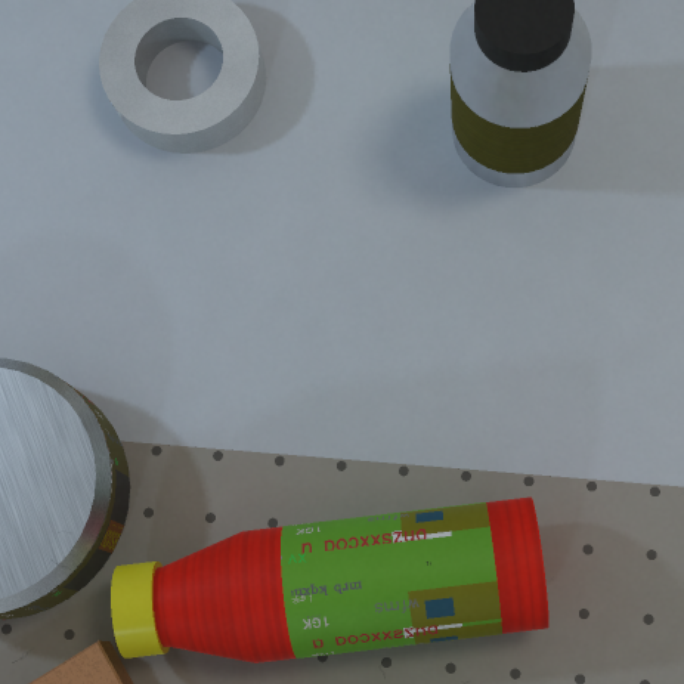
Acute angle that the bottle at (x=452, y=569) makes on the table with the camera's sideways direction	6°
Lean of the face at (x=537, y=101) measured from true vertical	27°
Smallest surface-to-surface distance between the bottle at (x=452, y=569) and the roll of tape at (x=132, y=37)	5.6 in
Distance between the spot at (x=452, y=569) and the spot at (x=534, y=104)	5.8 in
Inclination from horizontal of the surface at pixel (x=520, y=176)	90°
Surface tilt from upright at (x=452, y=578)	81°
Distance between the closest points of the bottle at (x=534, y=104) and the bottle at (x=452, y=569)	4.5 in
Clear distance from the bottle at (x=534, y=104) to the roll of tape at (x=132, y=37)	2.8 in
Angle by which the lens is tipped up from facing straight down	14°
